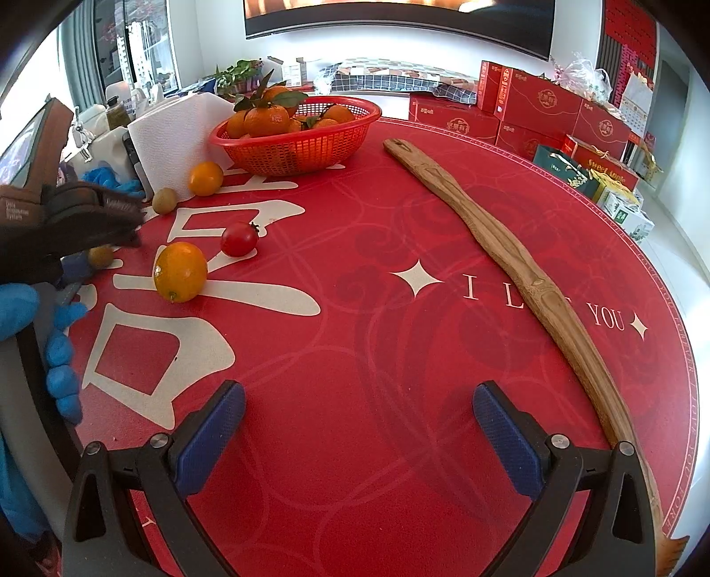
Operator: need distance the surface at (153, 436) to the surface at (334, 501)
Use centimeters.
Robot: 7.0 cm
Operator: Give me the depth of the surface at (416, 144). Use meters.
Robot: 0.274 m
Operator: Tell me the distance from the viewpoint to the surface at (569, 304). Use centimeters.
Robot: 13.9 cm
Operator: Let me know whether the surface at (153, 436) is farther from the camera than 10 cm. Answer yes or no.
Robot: no
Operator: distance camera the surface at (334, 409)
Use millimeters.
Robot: 108 mm
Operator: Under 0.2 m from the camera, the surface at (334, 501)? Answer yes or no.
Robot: yes
